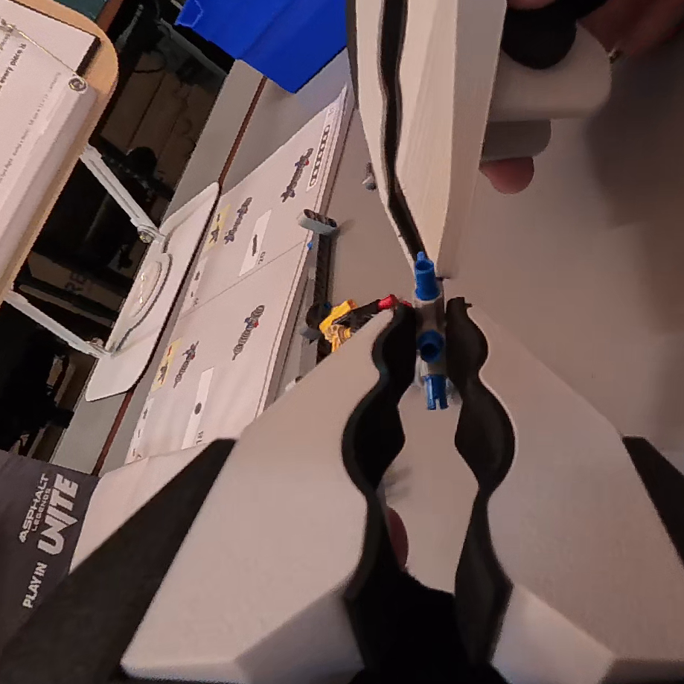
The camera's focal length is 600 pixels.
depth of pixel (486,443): 0.098 meters.
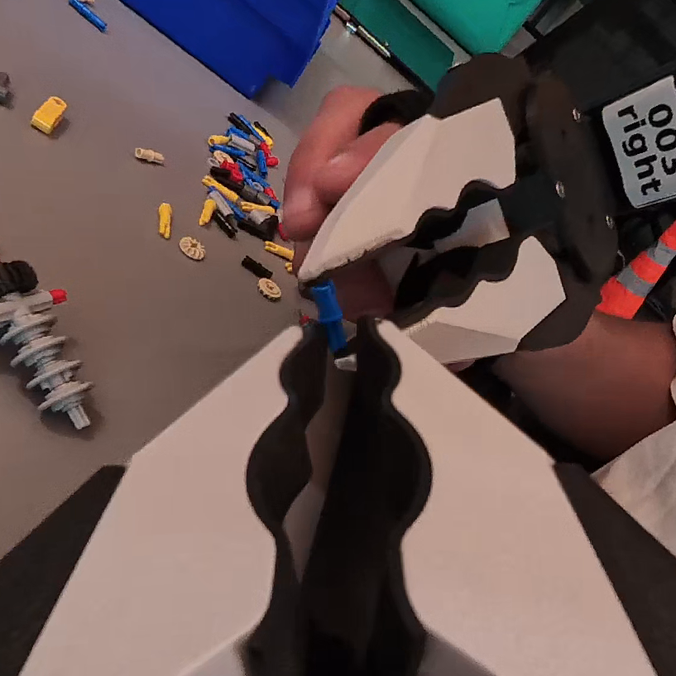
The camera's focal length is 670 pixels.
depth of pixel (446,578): 0.076 meters.
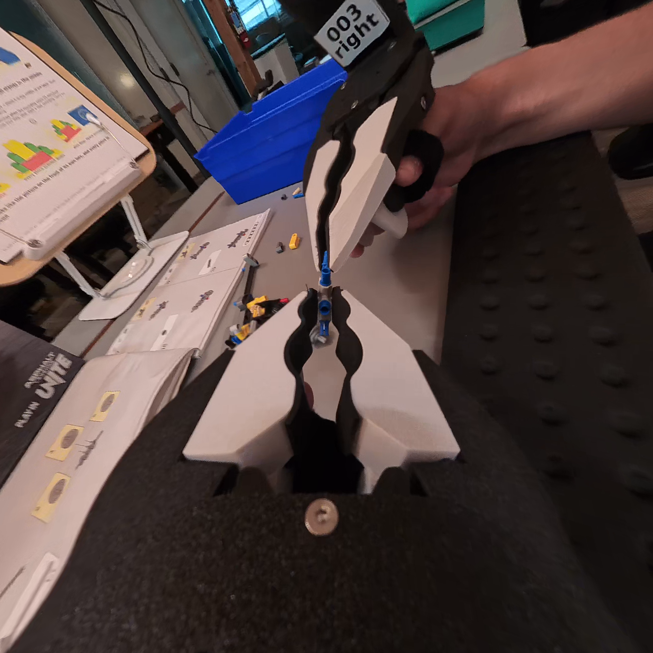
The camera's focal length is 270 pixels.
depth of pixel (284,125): 0.399 meters.
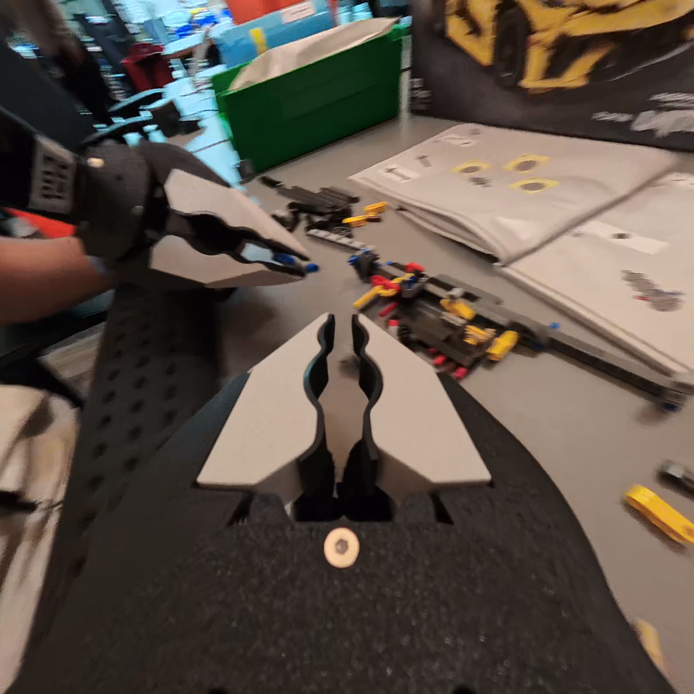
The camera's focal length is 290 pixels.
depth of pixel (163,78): 2.244 meters.
